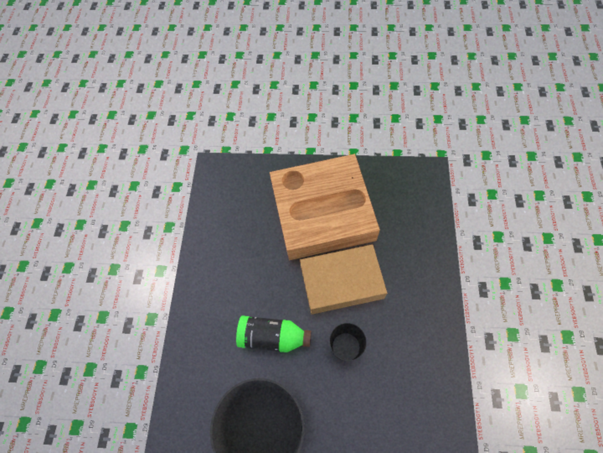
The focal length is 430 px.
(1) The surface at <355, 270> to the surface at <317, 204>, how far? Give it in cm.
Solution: 16.7 centimetres.
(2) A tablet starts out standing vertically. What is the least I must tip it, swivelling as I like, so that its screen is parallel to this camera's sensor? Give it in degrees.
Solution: 66 degrees.
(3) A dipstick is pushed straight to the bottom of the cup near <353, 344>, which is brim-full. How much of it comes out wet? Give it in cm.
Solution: 6.5 centimetres.
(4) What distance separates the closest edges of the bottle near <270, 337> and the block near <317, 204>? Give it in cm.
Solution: 13.2 centimetres.
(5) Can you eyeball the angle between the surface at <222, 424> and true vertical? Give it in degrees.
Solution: 5 degrees.
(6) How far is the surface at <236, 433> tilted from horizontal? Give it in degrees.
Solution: 0 degrees.
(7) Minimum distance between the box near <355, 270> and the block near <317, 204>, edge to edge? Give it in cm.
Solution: 1.9 centimetres.
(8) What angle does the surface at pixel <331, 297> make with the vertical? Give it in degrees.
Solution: 90 degrees.
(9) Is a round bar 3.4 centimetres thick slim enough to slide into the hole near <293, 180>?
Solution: Yes.
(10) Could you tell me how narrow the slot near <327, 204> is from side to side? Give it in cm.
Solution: 4.5 centimetres.
